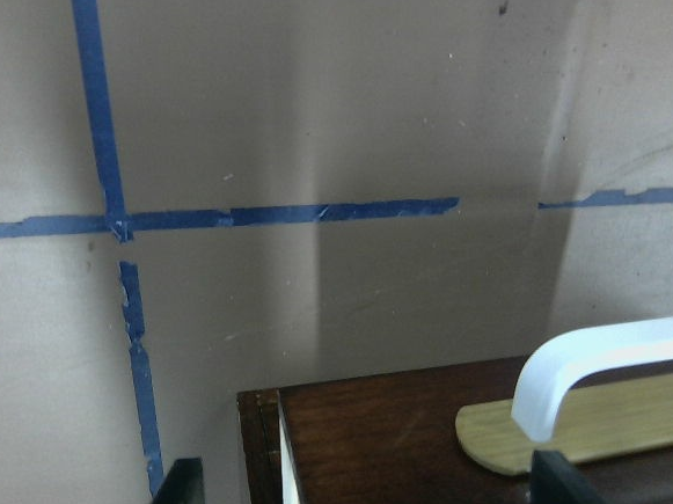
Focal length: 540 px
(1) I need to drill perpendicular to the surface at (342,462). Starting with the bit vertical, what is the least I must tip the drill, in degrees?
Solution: 90
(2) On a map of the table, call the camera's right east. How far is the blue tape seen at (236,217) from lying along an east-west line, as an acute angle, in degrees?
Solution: 2
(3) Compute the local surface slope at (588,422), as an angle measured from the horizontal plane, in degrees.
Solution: 84
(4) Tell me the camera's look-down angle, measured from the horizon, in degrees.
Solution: 63
